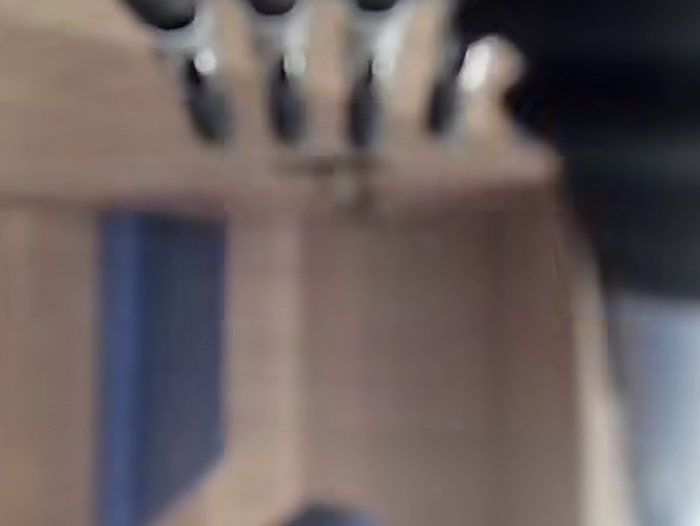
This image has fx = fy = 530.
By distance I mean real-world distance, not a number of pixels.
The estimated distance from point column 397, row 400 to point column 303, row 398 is 100 mm.
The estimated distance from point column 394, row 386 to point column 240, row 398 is 163 mm.
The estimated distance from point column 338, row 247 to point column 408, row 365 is 146 mm.
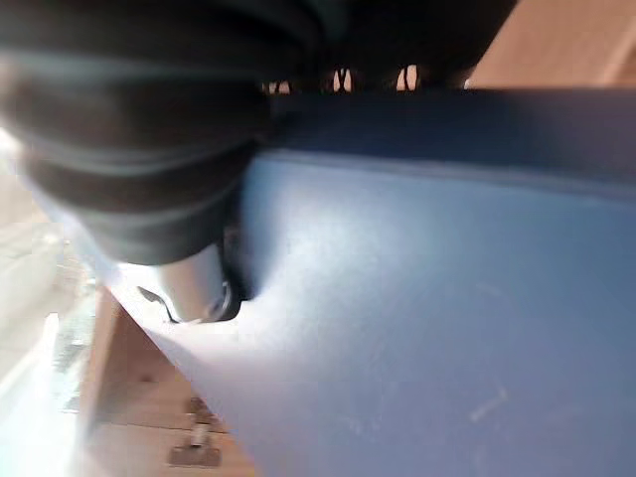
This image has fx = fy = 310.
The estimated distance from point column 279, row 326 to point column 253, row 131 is 52 mm.
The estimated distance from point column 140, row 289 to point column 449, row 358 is 76 mm.
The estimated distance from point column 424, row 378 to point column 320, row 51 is 73 mm.
